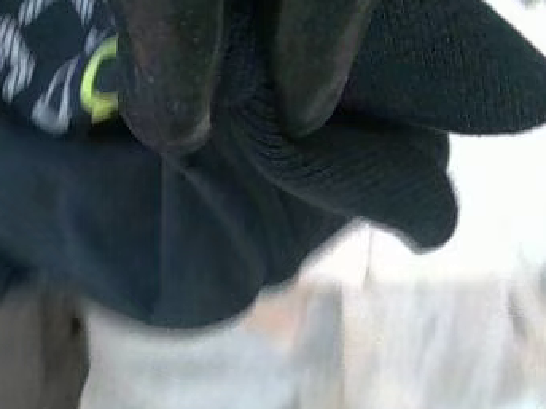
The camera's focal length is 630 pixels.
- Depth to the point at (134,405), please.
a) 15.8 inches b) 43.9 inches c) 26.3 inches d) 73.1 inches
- b) 43.9 inches
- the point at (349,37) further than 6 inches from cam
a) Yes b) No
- b) No
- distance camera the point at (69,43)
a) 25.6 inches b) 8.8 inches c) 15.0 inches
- b) 8.8 inches
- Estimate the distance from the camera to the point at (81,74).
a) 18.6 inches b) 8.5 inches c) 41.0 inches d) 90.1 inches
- b) 8.5 inches
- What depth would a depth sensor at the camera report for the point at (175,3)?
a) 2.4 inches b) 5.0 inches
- a) 2.4 inches
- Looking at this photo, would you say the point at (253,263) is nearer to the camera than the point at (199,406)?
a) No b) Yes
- b) Yes
